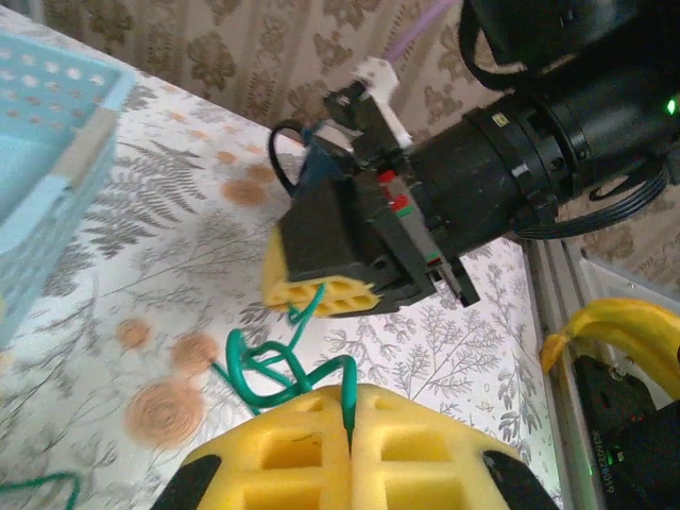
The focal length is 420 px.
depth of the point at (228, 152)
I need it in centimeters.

Somewhere near 42.5 cm.

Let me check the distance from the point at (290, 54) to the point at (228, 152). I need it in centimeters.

I'd say 15.7 cm.

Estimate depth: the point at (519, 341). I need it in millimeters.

The depth is 371 mm.

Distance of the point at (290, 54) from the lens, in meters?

Approximately 0.489 m.

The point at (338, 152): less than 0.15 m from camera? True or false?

false

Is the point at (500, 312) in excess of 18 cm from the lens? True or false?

true

